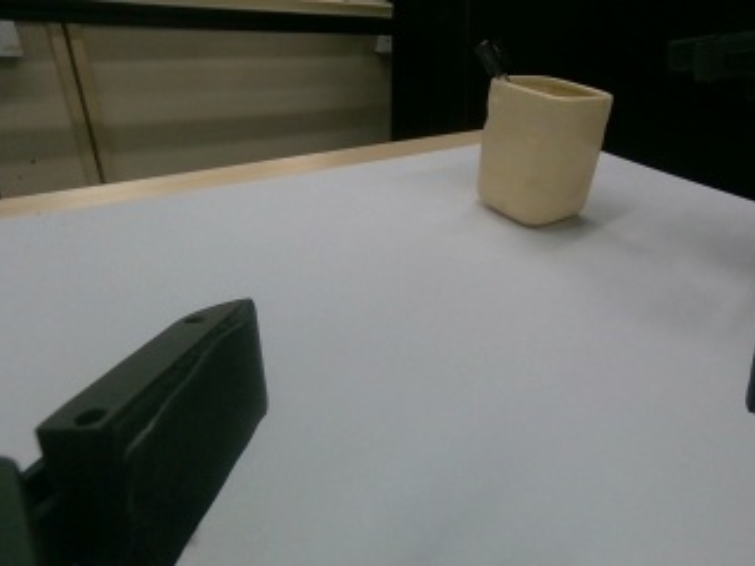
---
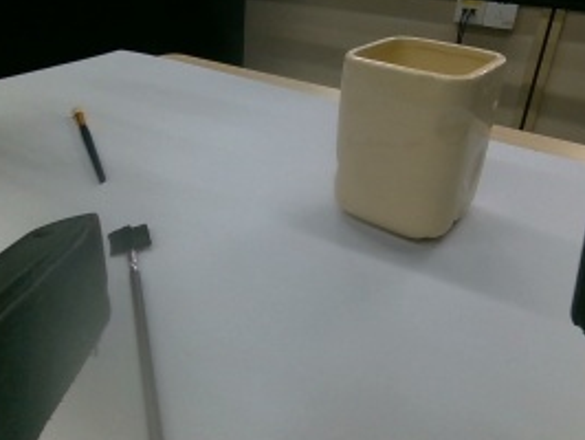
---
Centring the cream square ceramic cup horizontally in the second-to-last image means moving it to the left.
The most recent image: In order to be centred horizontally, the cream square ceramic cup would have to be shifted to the left.
